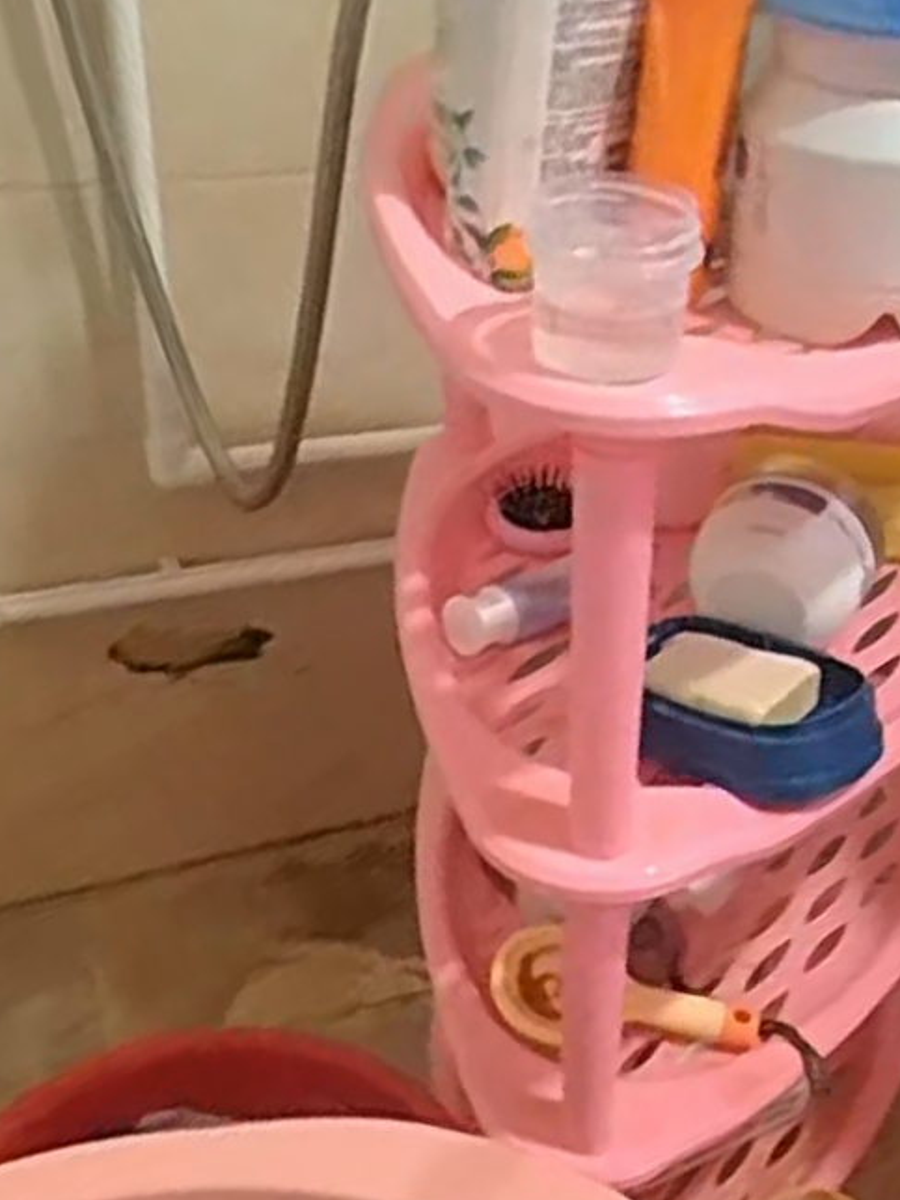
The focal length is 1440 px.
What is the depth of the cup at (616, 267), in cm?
45.5
